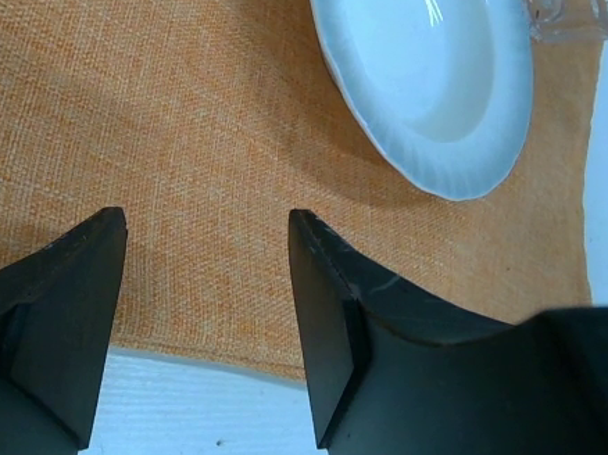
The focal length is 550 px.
To slide the plate at (421, 21) toward the centre of the photo, which side of it should you push on, right or left?
Right

Moving the cloth at (57, 28) the least distance sideways to touch a side border, which border, left or right, would it touch?
Left

